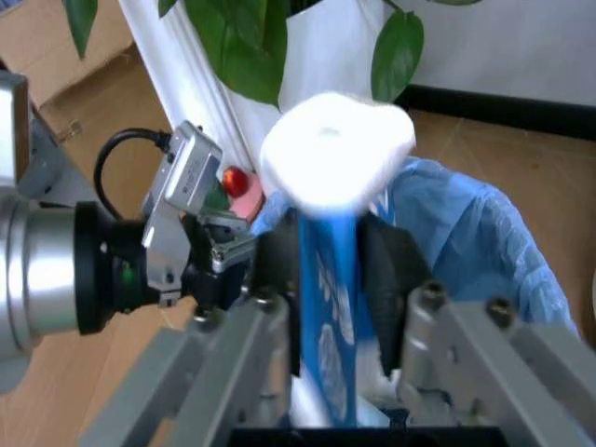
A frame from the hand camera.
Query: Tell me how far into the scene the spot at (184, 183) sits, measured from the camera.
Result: Somewhere near 22.3 cm.
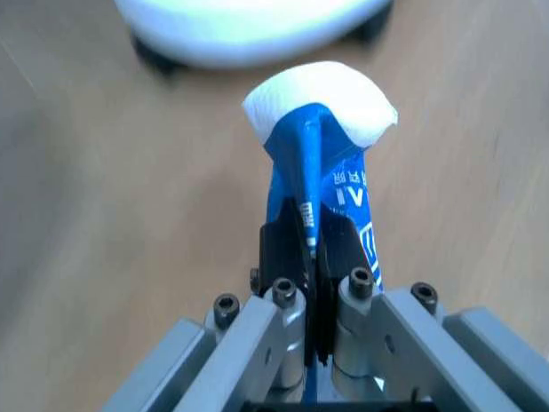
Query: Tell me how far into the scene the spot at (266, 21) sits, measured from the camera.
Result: Somewhere near 23.0 cm.
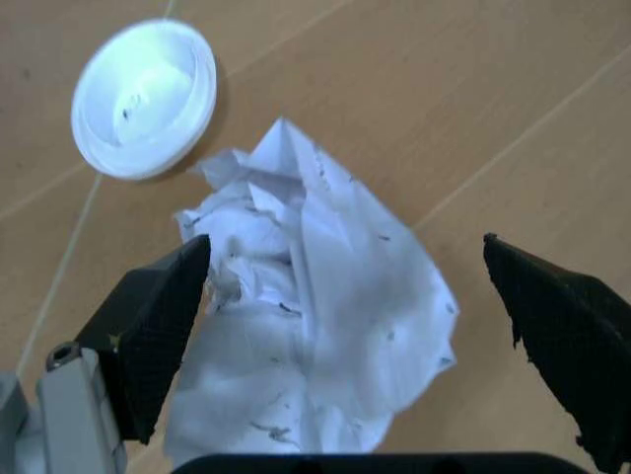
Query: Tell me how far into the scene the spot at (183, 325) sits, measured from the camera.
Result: Somewhere near 9.9 cm.
